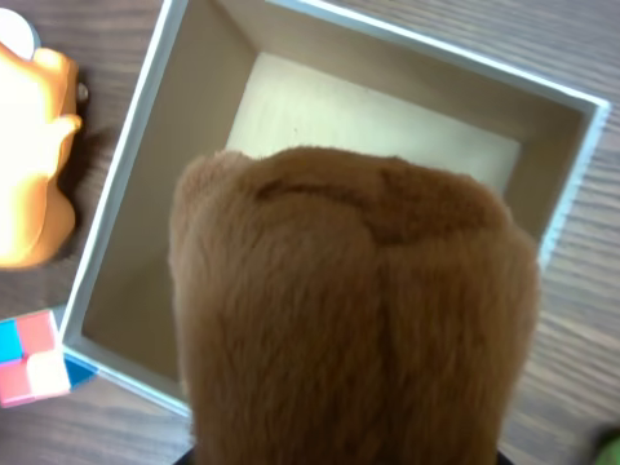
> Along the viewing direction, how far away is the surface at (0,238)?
256 mm
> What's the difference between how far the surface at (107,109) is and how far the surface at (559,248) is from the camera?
56 mm
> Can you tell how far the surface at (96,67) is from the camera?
306 mm
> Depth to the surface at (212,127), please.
258 mm
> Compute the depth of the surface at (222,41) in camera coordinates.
226 mm
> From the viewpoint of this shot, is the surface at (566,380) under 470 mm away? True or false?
true
